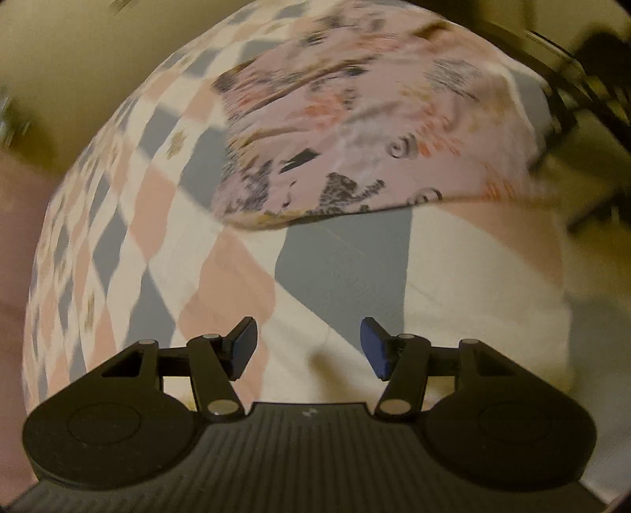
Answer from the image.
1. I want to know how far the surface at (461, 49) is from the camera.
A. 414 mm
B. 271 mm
B. 271 mm
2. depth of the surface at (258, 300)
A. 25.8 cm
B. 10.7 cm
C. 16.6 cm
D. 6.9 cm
A. 25.8 cm
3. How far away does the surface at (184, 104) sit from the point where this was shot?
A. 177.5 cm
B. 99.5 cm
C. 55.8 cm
C. 55.8 cm
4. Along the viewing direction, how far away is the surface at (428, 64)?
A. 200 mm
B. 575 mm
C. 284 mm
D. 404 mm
C. 284 mm
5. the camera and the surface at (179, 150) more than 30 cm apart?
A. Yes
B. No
A. Yes
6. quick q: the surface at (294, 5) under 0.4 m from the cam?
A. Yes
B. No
B. No
